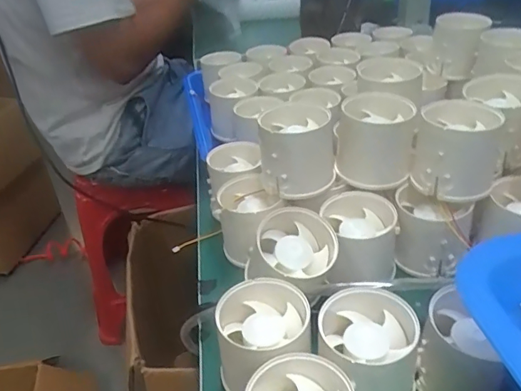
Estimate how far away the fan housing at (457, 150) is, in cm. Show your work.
Edges: (455, 99), (455, 202)
Actual span ≈ 7.1 cm
Span in pixels = 202 - 99 = 103 px
Focal length ≈ 490 px
Depth = focal length × actual span / span in pixels = 490 × 7.1 / 103 = 33.8 cm
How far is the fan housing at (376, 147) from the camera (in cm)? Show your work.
Edges: (375, 91), (375, 190)
Actual span ≈ 7.2 cm
Span in pixels = 190 - 91 = 99 px
Depth = focal length × actual span / span in pixels = 490 × 7.2 / 99 = 35.6 cm
